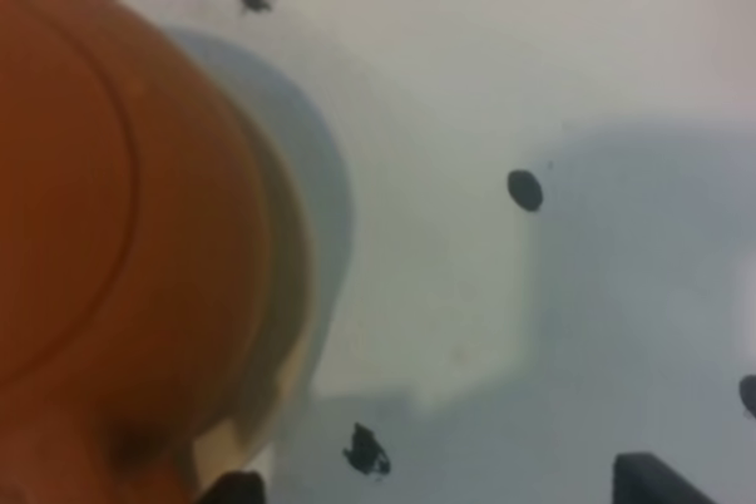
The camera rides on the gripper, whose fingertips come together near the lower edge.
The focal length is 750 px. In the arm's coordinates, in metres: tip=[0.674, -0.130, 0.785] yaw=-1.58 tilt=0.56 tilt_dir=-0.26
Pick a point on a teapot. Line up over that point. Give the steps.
Teapot: pixel (124, 251)
Going straight down, the gripper lands at: (392, 479)
Offset right in the image ≈ -0.044 m
Offset up in the image ≈ 0.037 m
Image right, in the arm's axes = (cos(yaw), sin(yaw)) = (cos(-1.58), sin(-1.58)) = (-0.009, -1.000)
Image up, in the arm's axes = (-sin(yaw), cos(yaw)) = (1.000, -0.009)
Move = offset right · image right + offset up · image up = -0.044 · (-0.009, -1.000) + 0.037 · (1.000, -0.009) = (0.037, 0.044) m
New position = tip + move = (0.674, -0.130) + (0.037, 0.044) = (0.711, -0.086) m
Distance to move = √(0.037² + 0.044²) = 0.057 m
Lined up to begin with (within 0.02 m)? 0.057 ≥ 0.02, so no
